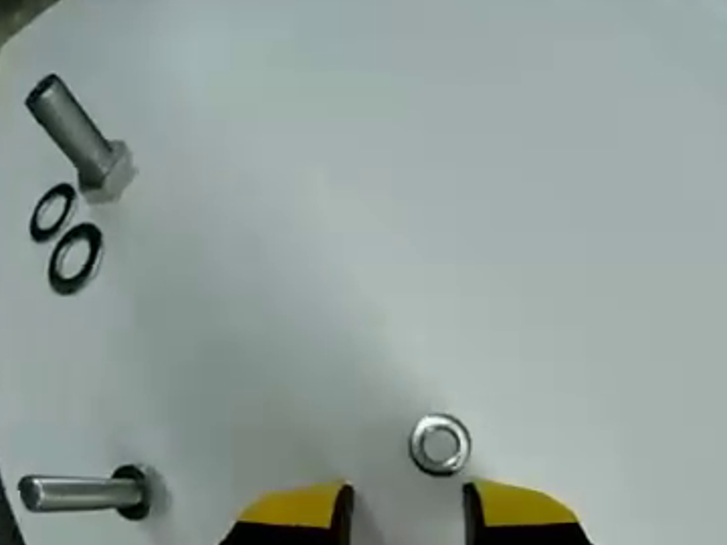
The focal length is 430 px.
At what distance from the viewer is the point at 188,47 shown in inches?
9.14

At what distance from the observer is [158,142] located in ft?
0.642

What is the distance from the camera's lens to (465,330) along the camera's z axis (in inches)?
5.60

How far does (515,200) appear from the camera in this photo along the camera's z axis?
16.2 cm

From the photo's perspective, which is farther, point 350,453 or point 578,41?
point 578,41

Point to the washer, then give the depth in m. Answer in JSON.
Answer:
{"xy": [439, 445], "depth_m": 0.127}

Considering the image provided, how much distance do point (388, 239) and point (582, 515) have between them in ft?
0.400

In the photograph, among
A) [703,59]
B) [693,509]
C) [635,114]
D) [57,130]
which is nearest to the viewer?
[693,509]

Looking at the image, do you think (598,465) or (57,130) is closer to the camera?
(598,465)

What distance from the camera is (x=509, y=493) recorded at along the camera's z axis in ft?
0.285

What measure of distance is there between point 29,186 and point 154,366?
16.4 centimetres

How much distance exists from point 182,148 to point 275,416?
136 mm

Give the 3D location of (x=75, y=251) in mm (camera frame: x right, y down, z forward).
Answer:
(-139, -12, 173)

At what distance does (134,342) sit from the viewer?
0.151 meters

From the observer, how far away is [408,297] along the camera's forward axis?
14.9 cm

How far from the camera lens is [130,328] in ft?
0.504

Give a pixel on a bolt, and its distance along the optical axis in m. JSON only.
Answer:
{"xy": [85, 493], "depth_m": 0.090}

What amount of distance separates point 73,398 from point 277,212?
11.8 cm

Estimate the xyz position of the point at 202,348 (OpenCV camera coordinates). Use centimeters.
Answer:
(-5.9, 2.7, 14.7)
